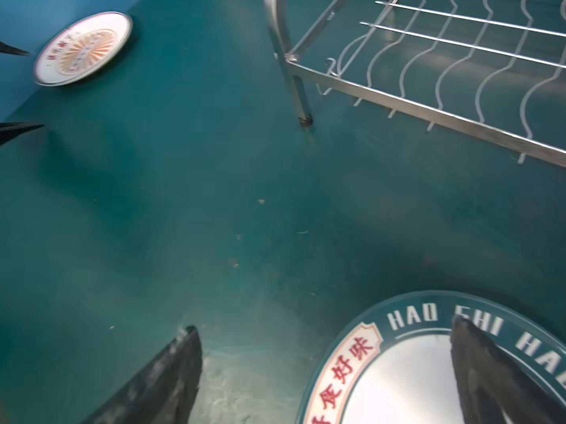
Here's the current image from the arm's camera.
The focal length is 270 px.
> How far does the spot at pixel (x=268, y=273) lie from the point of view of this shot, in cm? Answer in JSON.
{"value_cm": 25.6}
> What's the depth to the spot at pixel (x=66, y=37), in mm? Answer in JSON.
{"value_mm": 525}
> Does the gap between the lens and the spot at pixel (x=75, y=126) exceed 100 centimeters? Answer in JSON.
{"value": false}
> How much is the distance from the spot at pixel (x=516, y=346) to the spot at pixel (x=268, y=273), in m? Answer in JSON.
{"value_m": 0.195}
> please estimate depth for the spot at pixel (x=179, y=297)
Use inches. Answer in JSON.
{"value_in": 10.8}
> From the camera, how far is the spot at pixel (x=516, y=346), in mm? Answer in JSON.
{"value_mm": 170}
